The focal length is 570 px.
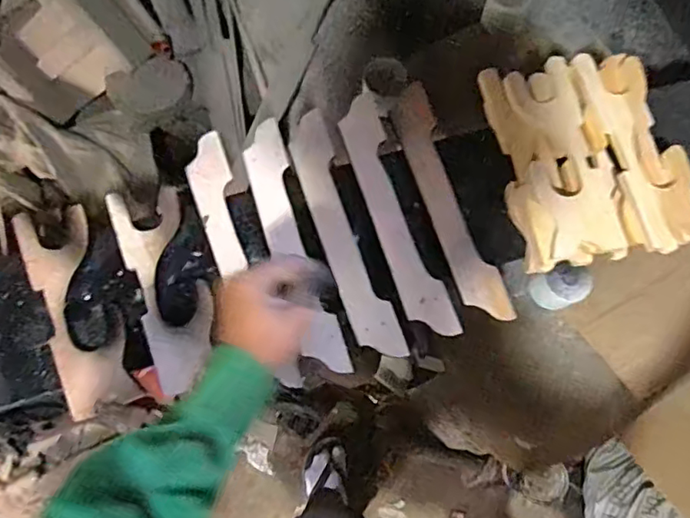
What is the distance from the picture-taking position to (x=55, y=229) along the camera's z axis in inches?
23.33

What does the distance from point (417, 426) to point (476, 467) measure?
6.43 inches

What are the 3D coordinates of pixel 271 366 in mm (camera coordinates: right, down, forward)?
(-54, 79, 416)

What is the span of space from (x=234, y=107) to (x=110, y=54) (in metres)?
0.304

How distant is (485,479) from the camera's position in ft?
4.264

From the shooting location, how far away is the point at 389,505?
1.288 metres

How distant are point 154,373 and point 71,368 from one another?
0.268ft

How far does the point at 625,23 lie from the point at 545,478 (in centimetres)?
89.5

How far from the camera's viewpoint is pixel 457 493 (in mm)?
1297

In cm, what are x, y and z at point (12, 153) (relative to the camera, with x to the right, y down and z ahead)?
(-69.0, -21.9, 117.7)

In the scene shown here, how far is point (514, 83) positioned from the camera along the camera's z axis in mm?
632

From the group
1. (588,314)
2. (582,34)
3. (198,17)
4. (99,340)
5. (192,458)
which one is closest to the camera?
(192,458)

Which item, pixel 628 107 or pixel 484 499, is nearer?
pixel 628 107

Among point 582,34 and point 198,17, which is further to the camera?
point 198,17

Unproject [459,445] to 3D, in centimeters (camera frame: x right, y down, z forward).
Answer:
(26.1, 42.6, 129.5)

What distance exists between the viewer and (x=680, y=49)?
0.980 metres

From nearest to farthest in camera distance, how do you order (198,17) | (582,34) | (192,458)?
1. (192,458)
2. (582,34)
3. (198,17)

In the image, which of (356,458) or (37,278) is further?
(356,458)

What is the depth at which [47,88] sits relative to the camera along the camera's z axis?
120.6 centimetres

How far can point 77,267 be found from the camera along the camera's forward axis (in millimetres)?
601

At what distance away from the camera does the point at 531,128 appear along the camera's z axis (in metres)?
0.624

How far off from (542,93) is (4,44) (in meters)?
1.091

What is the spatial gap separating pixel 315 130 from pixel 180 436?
377 millimetres
